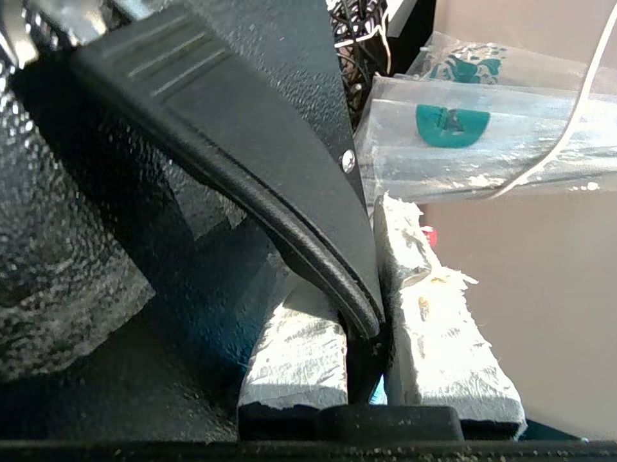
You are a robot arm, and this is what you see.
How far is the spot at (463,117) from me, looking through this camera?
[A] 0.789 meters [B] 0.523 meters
[B] 0.523 meters
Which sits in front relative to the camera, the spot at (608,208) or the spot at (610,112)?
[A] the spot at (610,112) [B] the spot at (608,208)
[A] the spot at (610,112)
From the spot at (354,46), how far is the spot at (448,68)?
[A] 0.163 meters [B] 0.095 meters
[A] 0.163 meters
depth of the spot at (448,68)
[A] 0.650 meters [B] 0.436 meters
[A] 0.650 meters
